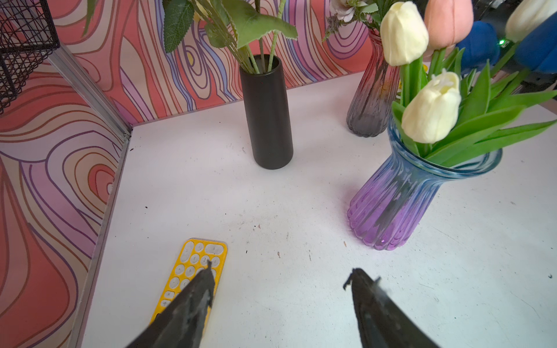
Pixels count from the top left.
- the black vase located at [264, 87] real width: 3.1 inches
